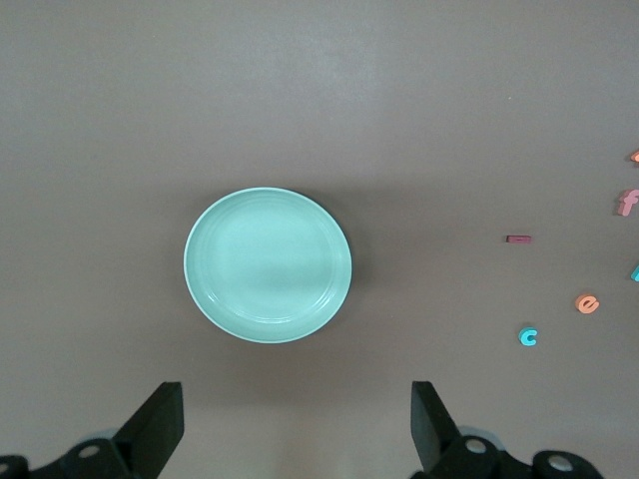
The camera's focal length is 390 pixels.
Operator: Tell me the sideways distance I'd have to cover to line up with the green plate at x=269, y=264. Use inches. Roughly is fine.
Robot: 2 inches left
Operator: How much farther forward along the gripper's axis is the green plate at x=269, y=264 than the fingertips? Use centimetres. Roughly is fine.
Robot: 32 centimetres
